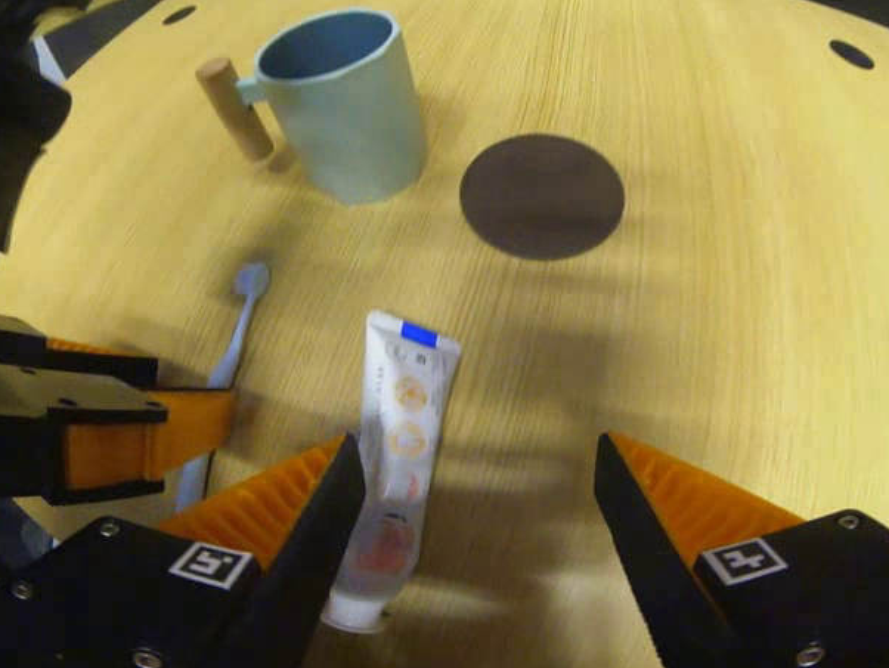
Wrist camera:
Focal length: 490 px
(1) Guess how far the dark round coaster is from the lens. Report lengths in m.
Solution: 0.271m
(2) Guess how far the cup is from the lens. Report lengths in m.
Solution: 0.195m
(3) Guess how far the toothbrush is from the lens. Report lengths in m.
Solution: 0.265m
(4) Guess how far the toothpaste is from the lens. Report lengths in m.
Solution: 0.169m
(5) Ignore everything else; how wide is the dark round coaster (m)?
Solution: 0.093m
